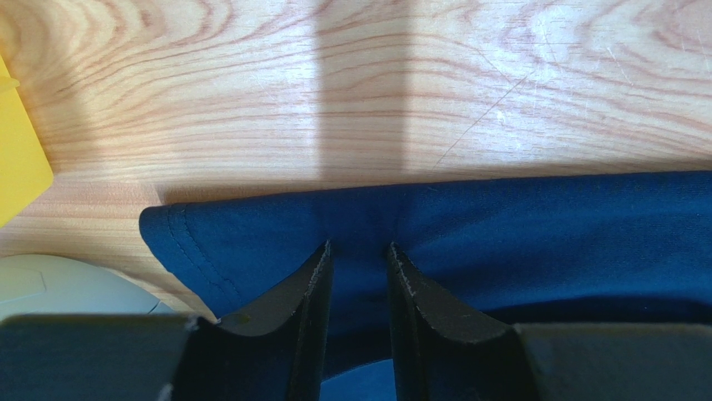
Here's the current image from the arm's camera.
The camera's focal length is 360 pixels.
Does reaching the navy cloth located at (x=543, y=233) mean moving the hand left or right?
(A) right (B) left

(A)

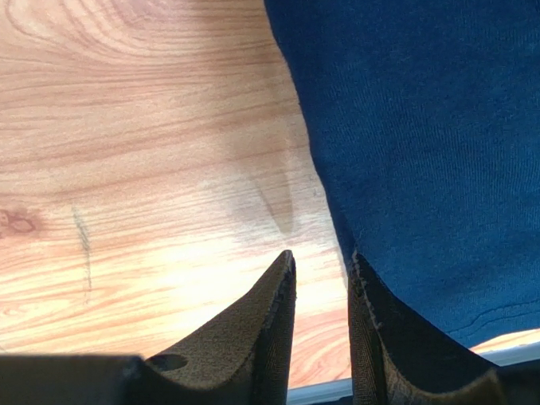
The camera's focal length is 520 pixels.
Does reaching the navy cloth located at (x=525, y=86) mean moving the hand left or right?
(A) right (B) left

(A)

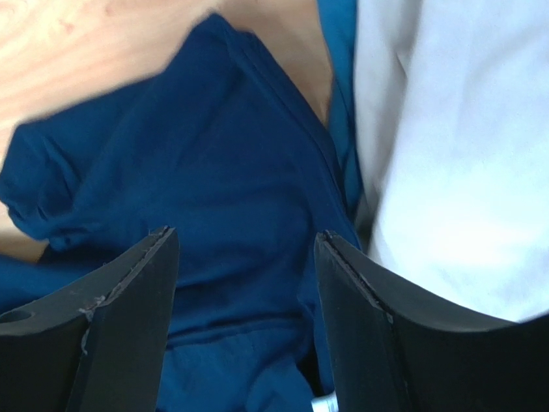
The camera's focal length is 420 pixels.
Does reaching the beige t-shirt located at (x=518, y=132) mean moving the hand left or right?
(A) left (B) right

(B)

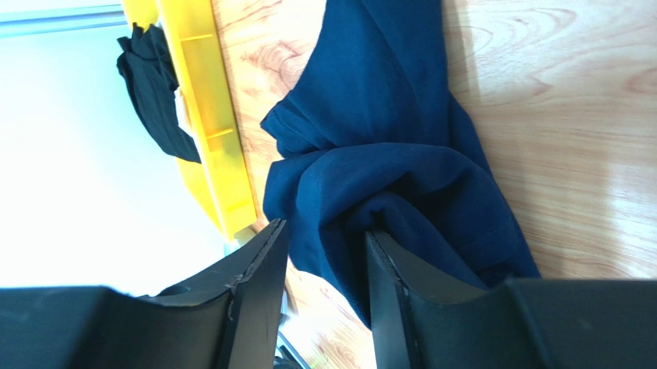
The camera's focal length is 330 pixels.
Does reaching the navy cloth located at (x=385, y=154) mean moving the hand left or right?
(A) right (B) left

(A)

